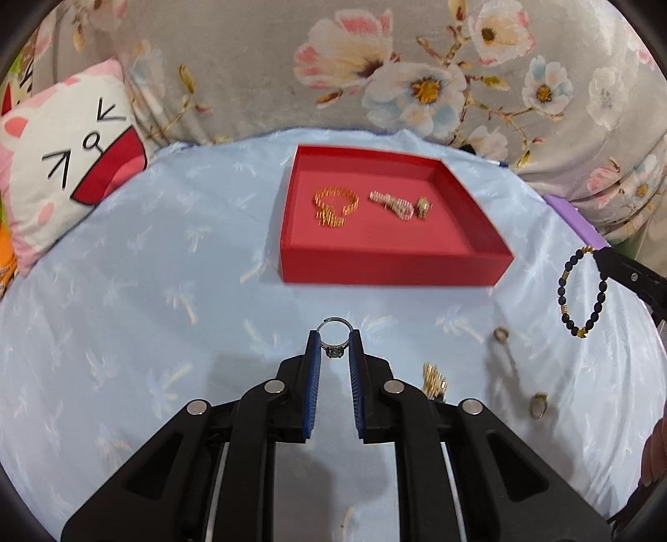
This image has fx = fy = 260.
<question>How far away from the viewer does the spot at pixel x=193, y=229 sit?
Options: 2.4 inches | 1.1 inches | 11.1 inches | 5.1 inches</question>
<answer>11.1 inches</answer>
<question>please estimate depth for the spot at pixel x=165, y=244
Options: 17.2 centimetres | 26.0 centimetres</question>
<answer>26.0 centimetres</answer>
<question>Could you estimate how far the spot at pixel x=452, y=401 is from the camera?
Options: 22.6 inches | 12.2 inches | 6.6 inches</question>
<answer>6.6 inches</answer>
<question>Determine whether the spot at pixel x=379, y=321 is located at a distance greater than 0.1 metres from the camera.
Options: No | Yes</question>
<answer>Yes</answer>
